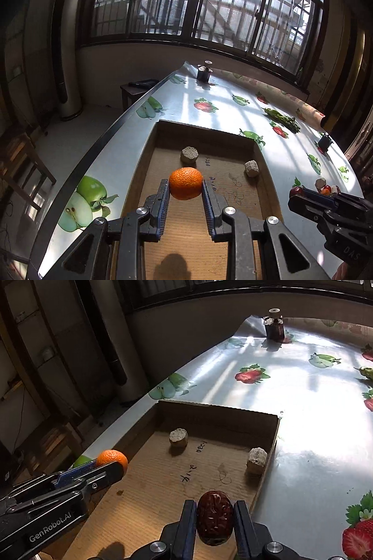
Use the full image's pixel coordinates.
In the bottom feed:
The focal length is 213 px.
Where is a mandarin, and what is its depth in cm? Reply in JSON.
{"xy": [112, 458], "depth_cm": 18.4}
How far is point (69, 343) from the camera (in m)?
1.349
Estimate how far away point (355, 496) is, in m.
0.198
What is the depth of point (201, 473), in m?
0.263
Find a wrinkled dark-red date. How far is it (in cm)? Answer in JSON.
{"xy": [214, 518], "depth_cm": 11.1}
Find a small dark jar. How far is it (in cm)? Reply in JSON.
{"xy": [275, 328], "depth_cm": 52.3}
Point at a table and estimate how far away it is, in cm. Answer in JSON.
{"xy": [319, 427], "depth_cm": 28.3}
